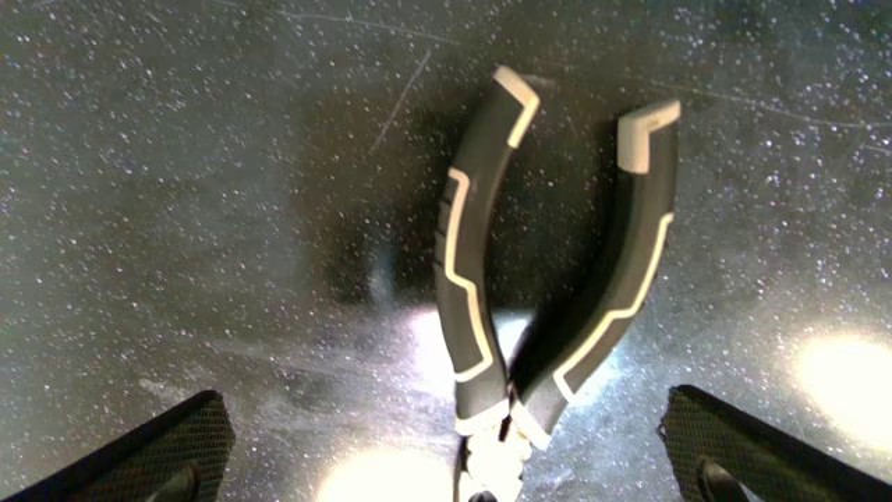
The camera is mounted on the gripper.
Where is the pliers left-right relative to the gripper fingers, and how far, in centimetres? Reply in plain English.
Approximately 1.9 cm to the right.
Estimate the distance between the camera and the pliers. In centimetres, please. Reply in plain English.
Roughly 12.6 cm from the viewpoint.
